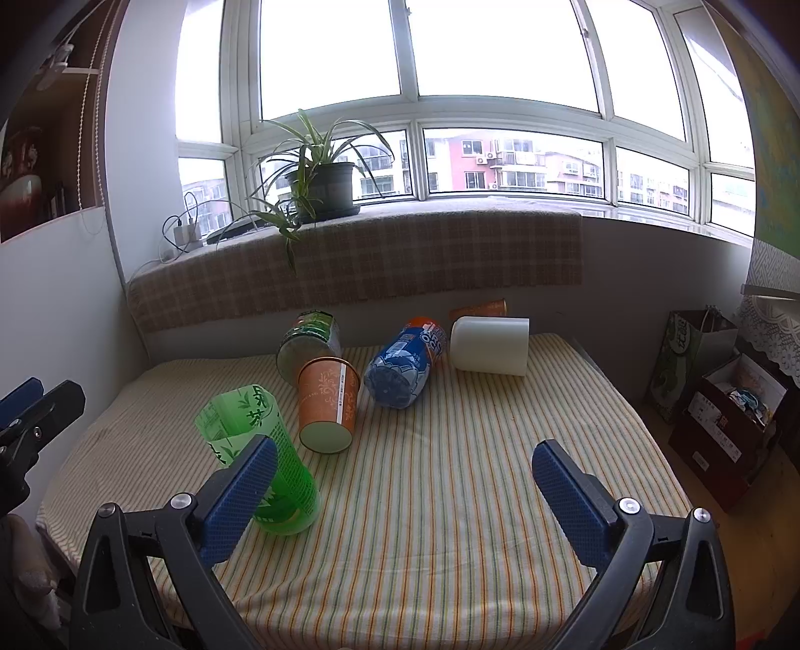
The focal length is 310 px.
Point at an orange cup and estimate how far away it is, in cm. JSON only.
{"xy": [329, 384], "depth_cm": 30.0}
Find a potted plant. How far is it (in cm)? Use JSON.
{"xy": [320, 181], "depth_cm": 53.3}
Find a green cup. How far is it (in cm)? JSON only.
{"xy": [245, 411], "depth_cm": 21.3}
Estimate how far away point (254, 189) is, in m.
1.071
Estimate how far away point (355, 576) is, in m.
0.177
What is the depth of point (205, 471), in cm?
26.9
